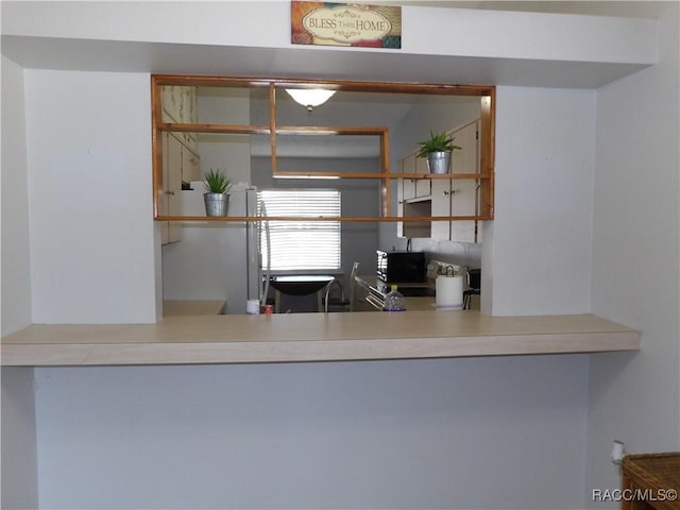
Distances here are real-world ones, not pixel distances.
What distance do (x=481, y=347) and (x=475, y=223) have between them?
3.75 ft

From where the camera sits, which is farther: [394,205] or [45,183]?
[394,205]

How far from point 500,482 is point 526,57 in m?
1.88

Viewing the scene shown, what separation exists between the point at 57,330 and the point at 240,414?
0.83 metres

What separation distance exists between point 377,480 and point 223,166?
10.5 feet

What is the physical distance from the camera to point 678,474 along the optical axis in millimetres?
1174

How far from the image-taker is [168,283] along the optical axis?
352 centimetres

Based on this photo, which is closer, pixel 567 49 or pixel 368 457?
pixel 567 49

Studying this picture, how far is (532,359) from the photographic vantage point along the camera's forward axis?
2260mm

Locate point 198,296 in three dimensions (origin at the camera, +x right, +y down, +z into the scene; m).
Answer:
(-1.05, 0.31, 3.53)

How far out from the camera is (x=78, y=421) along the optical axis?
2037mm

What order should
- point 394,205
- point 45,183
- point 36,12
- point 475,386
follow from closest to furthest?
point 36,12 → point 45,183 → point 475,386 → point 394,205

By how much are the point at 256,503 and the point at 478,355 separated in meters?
1.22

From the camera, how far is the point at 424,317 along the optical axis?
7.02 ft

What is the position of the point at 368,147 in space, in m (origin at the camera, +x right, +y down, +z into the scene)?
(0.37, -1.42, 6.27)

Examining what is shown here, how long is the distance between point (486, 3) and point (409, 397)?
2.00 m

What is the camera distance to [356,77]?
1967mm

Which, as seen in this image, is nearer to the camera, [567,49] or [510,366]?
[567,49]

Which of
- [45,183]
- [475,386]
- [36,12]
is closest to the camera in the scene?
[36,12]

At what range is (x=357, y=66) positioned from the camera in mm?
1844

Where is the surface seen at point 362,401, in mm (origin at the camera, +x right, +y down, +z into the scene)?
(105, 672, 2191)

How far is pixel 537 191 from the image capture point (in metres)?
2.13

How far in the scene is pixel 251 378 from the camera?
2.13m
